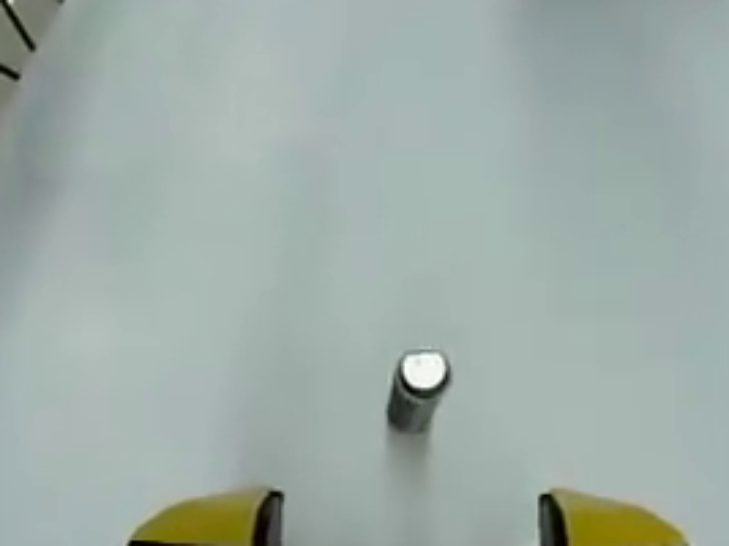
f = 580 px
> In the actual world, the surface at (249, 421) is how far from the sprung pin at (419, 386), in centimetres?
7.9
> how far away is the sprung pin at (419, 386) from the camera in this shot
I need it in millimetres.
151
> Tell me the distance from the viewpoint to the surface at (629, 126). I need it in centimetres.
26.2
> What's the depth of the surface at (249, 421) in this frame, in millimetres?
202
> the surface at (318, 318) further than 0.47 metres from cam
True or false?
False
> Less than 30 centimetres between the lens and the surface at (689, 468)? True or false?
True
